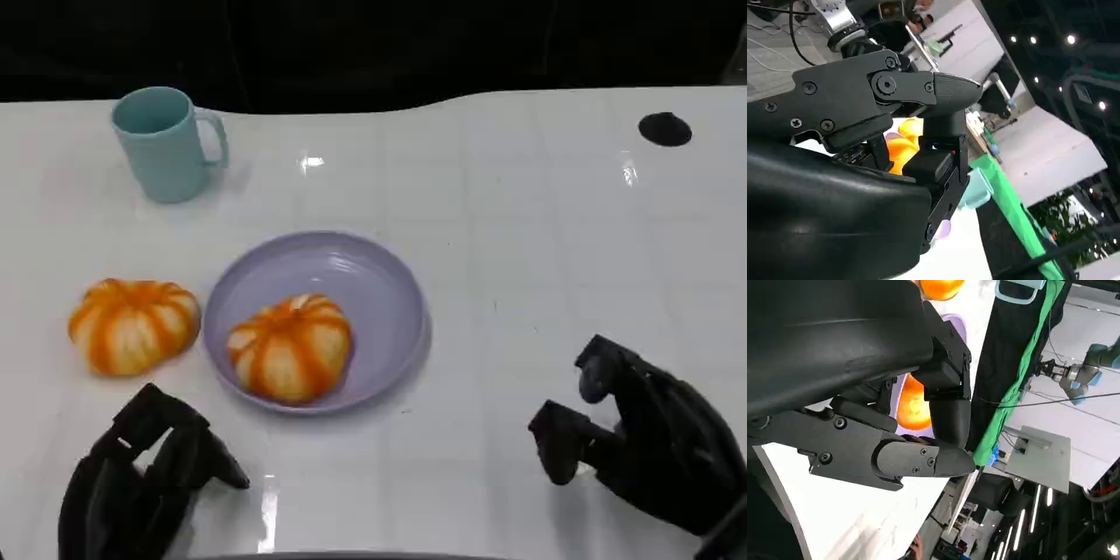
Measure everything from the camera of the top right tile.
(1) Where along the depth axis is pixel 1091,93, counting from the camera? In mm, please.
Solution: 3583
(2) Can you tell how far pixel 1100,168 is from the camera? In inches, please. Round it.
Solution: 96
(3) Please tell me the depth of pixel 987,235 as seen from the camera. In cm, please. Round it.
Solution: 89
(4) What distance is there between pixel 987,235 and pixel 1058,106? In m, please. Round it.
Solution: 4.61
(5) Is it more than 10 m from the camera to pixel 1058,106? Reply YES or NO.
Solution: NO
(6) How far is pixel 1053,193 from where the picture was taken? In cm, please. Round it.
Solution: 258
